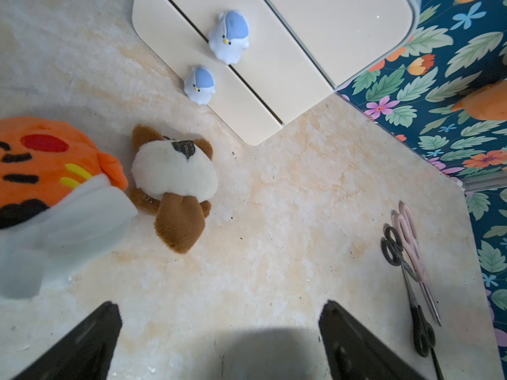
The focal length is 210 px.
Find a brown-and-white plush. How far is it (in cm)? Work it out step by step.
Location: (173, 169)
Opposite edges: (172, 249), (175, 140)
Apparent size = √((175 − 172)² + (249 − 140)²) = 109 px
Real size ≈ 8.4 cm
Depth = focal length × real size ÷ apparent size = 210 × 8.4 ÷ 109 = 16.2 cm
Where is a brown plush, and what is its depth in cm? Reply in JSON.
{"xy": [179, 212], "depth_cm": 16.2}
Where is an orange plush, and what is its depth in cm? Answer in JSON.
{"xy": [23, 180], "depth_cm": 10.5}
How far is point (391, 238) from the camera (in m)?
0.364
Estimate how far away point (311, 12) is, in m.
0.139
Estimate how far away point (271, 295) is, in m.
0.231
